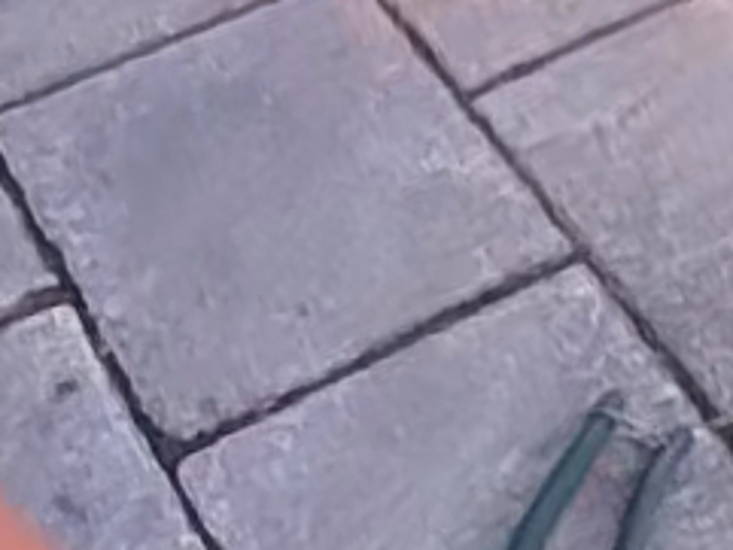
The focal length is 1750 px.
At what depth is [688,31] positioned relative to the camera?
1.01 meters

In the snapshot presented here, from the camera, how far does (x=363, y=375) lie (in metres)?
0.89

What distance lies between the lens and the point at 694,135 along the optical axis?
974mm

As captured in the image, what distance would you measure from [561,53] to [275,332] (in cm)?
24.8

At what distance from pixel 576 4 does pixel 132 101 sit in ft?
0.88

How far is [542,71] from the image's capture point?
1000 millimetres

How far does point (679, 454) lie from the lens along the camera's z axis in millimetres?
876

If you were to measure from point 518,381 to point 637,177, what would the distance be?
14.9 cm

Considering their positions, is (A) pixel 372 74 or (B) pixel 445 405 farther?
(A) pixel 372 74

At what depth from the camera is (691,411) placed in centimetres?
88.7

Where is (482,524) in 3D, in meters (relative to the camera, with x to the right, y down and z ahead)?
(0.055, 0.119, 0.852)

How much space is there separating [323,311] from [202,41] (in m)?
0.20

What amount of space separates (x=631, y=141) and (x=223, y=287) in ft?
0.80

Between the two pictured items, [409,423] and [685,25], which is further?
[685,25]

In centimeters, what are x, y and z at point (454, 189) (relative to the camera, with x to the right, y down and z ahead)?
(4.8, -4.7, 95.6)

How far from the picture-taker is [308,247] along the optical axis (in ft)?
3.06

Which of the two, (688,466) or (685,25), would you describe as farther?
(685,25)

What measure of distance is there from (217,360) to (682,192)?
271mm

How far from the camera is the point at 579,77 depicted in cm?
99.8

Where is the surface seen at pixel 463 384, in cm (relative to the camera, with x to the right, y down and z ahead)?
(4.9, 5.5, 88.9)

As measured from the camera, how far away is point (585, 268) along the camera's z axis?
926mm
